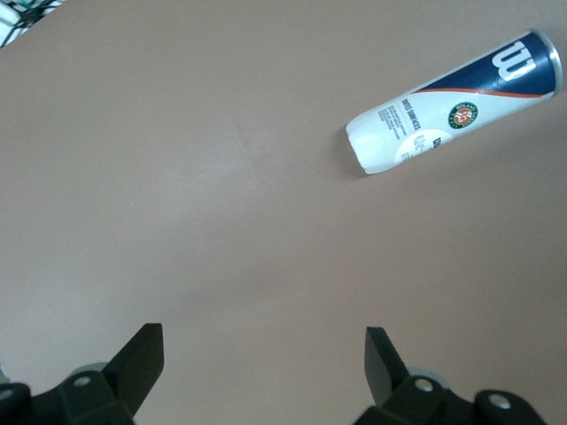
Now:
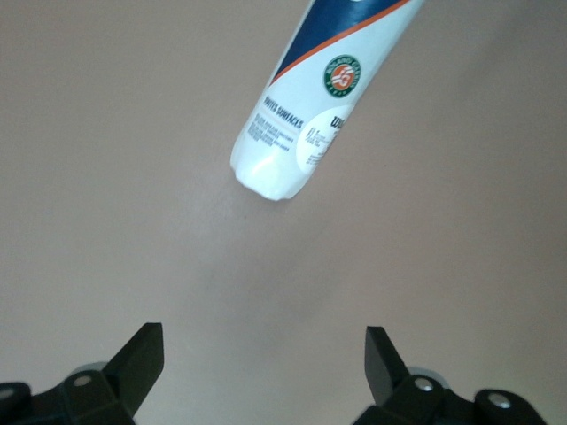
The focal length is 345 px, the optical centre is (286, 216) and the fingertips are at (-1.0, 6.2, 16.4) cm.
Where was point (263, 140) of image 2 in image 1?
[387, 123]
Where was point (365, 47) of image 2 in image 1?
[487, 107]
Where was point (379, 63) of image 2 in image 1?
[487, 122]
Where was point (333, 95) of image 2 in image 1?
[449, 123]
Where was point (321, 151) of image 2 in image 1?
[413, 154]
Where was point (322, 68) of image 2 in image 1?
[454, 103]
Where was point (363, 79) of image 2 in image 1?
[472, 126]
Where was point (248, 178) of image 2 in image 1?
[356, 142]
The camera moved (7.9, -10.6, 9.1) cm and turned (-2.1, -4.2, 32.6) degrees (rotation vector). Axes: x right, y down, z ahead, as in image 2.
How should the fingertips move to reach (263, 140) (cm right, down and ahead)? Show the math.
Match in image 1: (387, 123)
Lens distortion: small
Without the rotation = (387, 123) rotated by (2.1, 4.2, -32.6) degrees = (343, 60)
Parallax in x = 343 - 263 = 80 px
Pixels from centre = 343 - 286 = 57 px
Depth = (focal length × move right - pixels from centre × move ahead) / parallax = (345 × 7.9 - 57 × 9.1) / 80 = (2725.5 - 518.7) / 80 = 2206.8 / 80 = 27.6 cm
Right of the camera = (x - centre x) × depth / focal length = (263 - 286) × 27.6 / 345 = -1.8 cm
Down from the camera = (y - centre y) × depth / focal length = (140 - 216) × 27.6 / 345 = -6.1 cm
Offset = (right, down, depth) - fingertips = (-1.8, -6.1, 27.6) - (-1.0, 6.2, 16.4) = (-0.8, -12.3, 11.2) cm
Between the fingers? no
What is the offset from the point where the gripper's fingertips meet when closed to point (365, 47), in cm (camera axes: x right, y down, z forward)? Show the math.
Match in image 1: (487, 107)
Lens distortion: small
Without the rotation = (487, 107) rotated by (2.1, 4.2, -32.6) degrees = (424, -15)
Parallax in y = -15 - 47 = -62 px
Pixels from centre = -15 - 216 = -231 px
Depth = (focal length × move down - pixels from centre × move ahead) / parallax = (345 × (-10.6) - (-231) × 9.1) / (-62) = (-3657 - (-2102.1)) / (-62) = -1554.9 / (-62) = 25.1 cm
Right of the camera ≈ 5.8 cm
Down from the camera ≈ -12.5 cm
Offset = (right, down, depth) - fingertips = (5.8, -12.5, 25.1) - (-1.0, 6.2, 16.4) = (6.8, -18.7, 8.7) cm
Between the fingers? no
